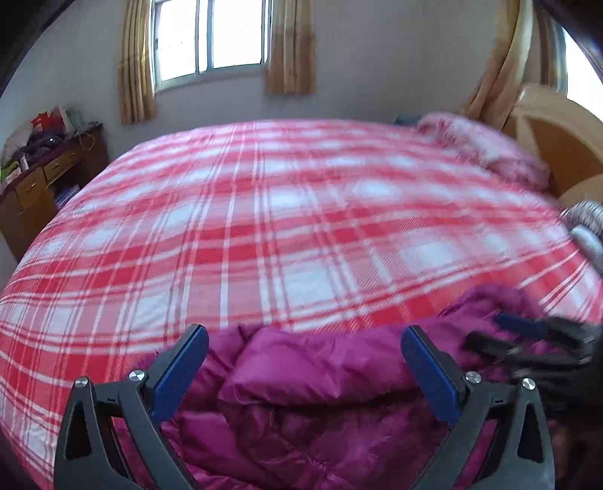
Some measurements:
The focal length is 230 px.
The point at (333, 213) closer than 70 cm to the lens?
Yes.
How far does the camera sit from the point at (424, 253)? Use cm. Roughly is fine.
Roughly 24 cm.
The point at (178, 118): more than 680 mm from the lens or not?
Yes.
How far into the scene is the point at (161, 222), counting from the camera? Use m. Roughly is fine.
I'd estimate 0.31 m.
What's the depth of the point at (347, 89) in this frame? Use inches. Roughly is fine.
The camera is 53 in from the point at (347, 89).
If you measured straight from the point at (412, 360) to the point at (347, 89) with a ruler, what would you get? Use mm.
1808 mm or so.
